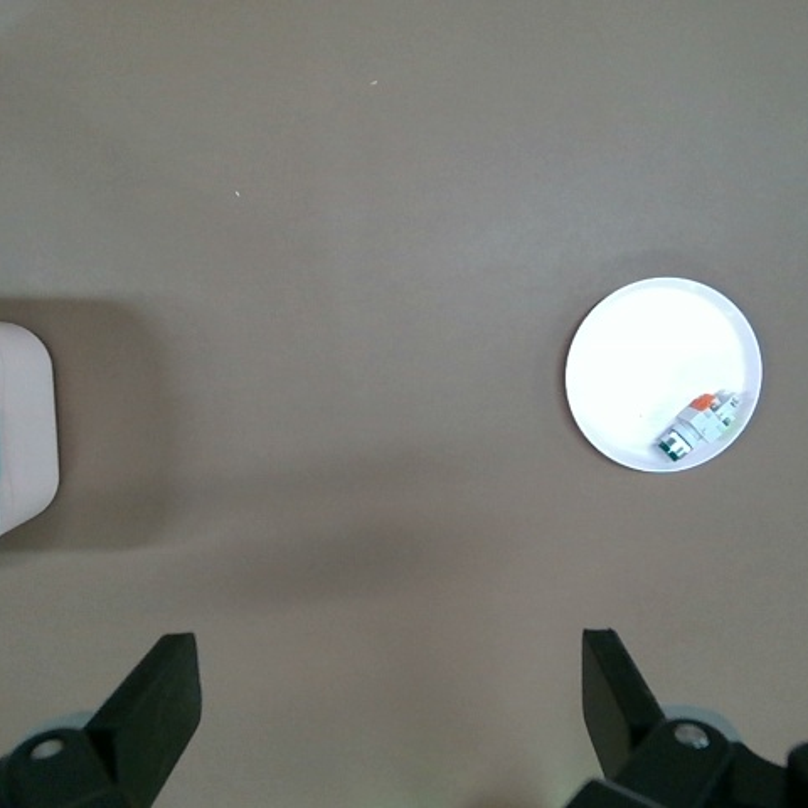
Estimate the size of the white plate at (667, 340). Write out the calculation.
Actual size: about 18.6 cm
Opposite edges: (566, 375), (761, 375)
Size in pixels = 761 - 566 = 195 px
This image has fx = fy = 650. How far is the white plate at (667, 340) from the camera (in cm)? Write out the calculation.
Depth = focal length * actual size / size in pixels = 650 * 18.6 / 195 = 62.0 cm
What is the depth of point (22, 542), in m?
0.672
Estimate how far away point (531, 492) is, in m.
0.649
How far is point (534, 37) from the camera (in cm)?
60.2
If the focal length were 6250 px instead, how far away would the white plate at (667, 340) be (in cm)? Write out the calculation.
Depth = focal length * actual size / size in pixels = 6250 * 18.6 / 195 = 596.2 cm
